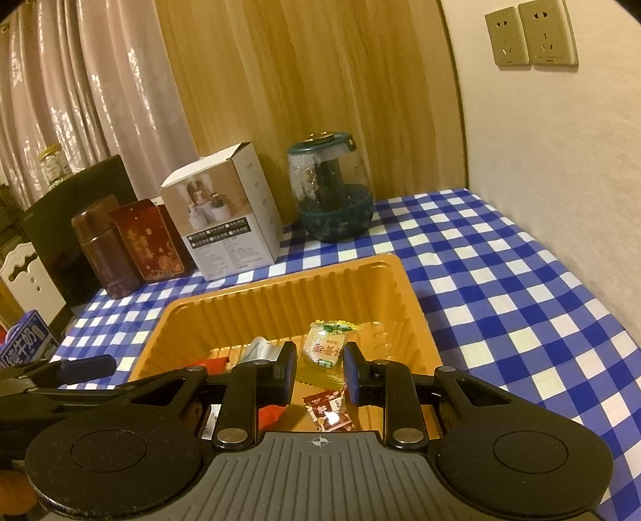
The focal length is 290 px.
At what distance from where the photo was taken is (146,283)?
540mm

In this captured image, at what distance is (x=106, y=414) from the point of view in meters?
0.05

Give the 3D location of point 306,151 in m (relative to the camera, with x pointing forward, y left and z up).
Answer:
(0.401, 0.020, 0.179)

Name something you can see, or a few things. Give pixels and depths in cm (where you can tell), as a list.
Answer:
- blue milk carton (24,345)
- tray (417,305): 23.1 cm
- brown-red candy (331,413): 22.1 cm
- small green-and-yellow packet (325,347): 14.5 cm

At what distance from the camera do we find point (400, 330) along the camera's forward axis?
0.24 metres

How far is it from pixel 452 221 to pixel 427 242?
2.97 inches

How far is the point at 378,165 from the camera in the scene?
53.0 centimetres

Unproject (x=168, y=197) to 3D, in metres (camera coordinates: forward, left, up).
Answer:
(0.406, 0.233, 0.122)

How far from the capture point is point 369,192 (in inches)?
18.02

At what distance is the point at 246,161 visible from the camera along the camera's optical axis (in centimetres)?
43.3

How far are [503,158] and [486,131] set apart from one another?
65mm

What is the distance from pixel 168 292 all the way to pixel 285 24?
518mm

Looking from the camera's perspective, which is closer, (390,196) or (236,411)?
(236,411)

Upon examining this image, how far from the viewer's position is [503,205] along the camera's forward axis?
435 millimetres

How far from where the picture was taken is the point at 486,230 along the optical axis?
0.41 meters

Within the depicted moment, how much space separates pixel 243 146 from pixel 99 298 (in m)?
0.47

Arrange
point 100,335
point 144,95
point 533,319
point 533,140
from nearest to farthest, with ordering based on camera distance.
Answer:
point 533,319, point 533,140, point 100,335, point 144,95

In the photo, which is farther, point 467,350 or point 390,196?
point 390,196
